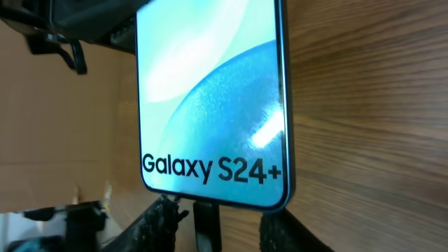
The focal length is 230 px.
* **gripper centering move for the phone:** Left: 0.002 metres, then up: 0.038 metres.
